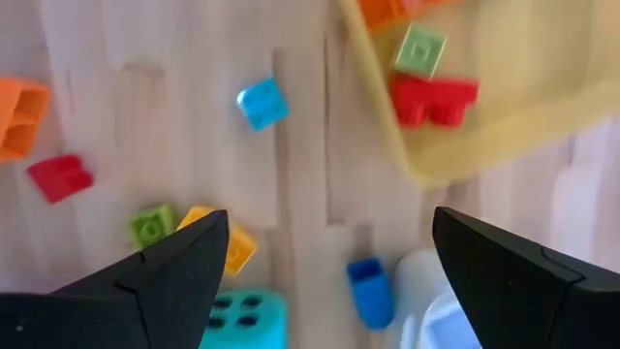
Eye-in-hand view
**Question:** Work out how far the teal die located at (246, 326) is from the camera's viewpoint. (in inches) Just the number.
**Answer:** 9.9

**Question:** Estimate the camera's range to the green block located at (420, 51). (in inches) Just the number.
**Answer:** 9.7

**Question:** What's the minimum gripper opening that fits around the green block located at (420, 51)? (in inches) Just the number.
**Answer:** 1.2

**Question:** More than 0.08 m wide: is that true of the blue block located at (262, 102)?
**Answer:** No

